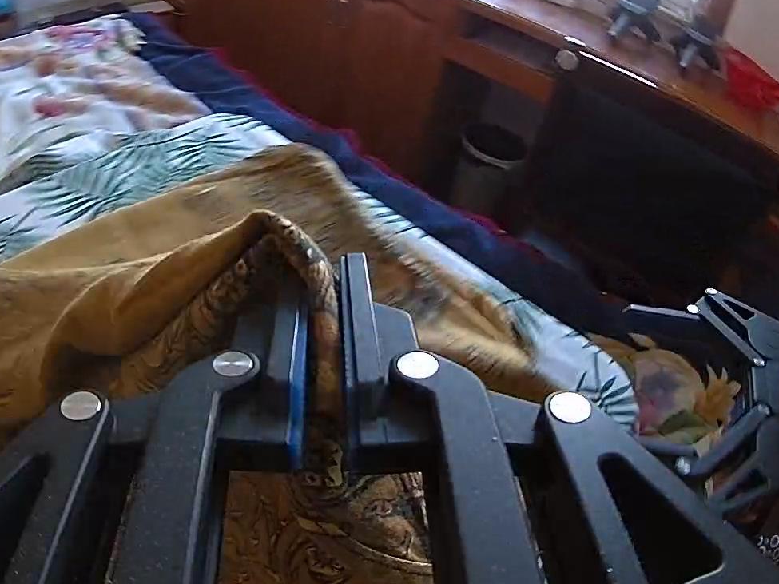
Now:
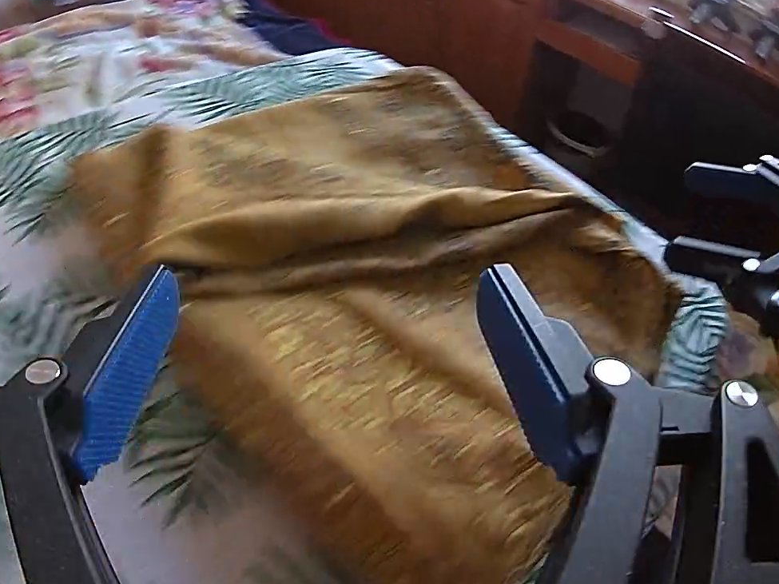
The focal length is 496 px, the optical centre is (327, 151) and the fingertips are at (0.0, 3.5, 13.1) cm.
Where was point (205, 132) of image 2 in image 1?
[60, 244]
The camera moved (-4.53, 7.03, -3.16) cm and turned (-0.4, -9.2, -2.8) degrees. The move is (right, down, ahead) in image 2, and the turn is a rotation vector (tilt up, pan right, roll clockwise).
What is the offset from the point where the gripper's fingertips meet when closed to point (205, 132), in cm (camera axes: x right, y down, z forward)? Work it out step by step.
Match in image 1: (60, 244)
Lens distortion: too large to triangulate
Depth by eye ≈ 36.3 cm
Right of the camera ≈ -9.1 cm
Down from the camera ≈ -1.4 cm
From the fingertips = (right, down, depth) - fingertips = (-9.1, -1.4, 36.3) - (0.0, 3.5, 13.1) = (-9.1, -4.9, 23.2) cm
Would closing now pinch that exact spot? no
